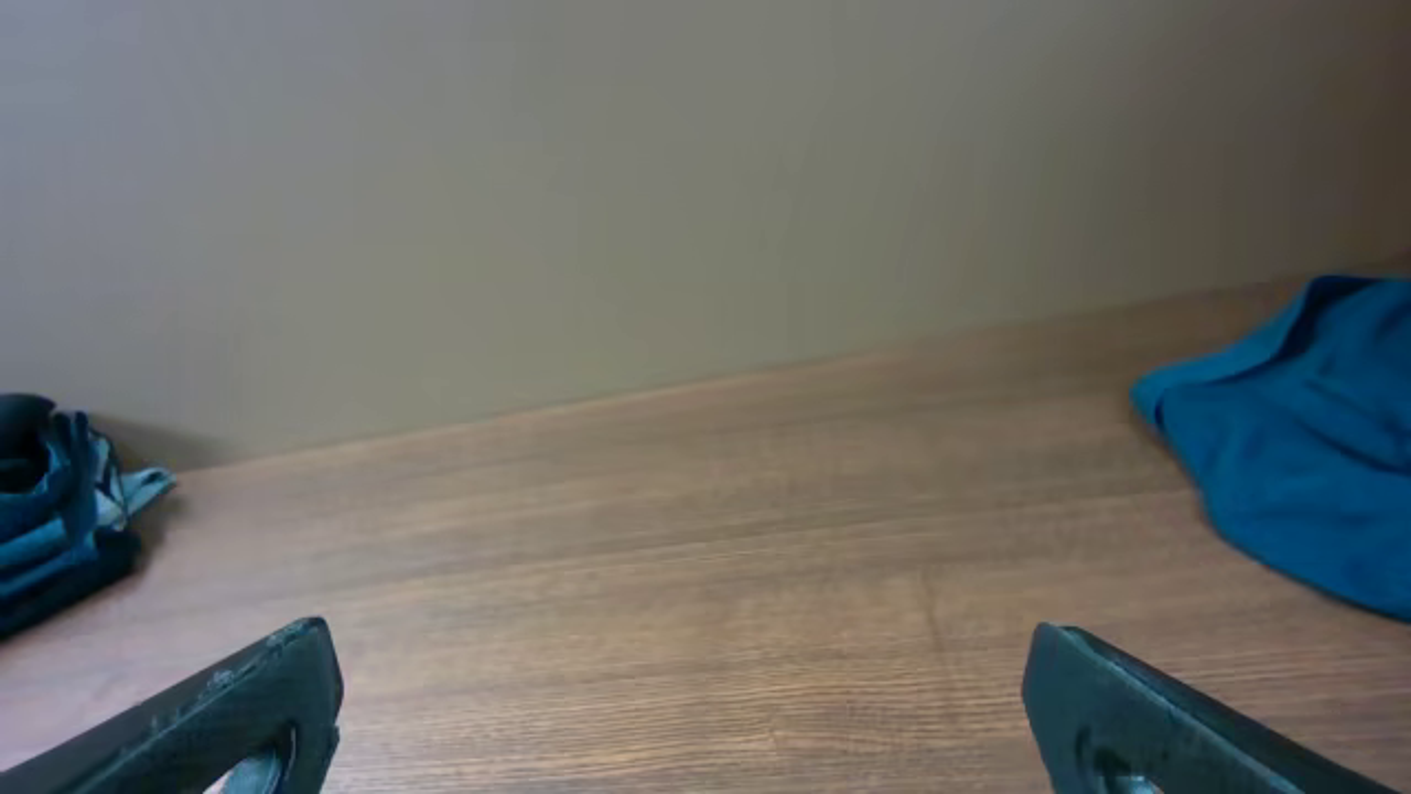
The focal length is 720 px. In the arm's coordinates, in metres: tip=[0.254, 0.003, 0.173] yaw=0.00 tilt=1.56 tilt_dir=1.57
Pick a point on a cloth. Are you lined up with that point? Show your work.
Cloth: at (1282, 415)
Going straight down, the gripper lands: below the picture
Gap right in the picture ≈ 0.291 m
Gap up in the picture ≈ 0.279 m
Picture right, in the arm's axes = (cos(yaw), sin(yaw)) = (cos(0.00), sin(0.00)) = (1.000, 0.000)
Picture up, in the arm's axes = (-sin(yaw), cos(yaw)) = (0.000, 1.000)
Move = gap right * picture right + gap up * picture up = 0.291 * (1.000, 0.000) + 0.279 * (0.000, 1.000) = (0.291, 0.279) m
Target = tip + move = (0.254, 0.003) + (0.291, 0.279) = (0.545, 0.282) m
Length of the move = sqrt(0.291^2 + 0.279^2) = 0.403 m
Lined up (within 0.02 m)? 0.403 >= 0.02, so no
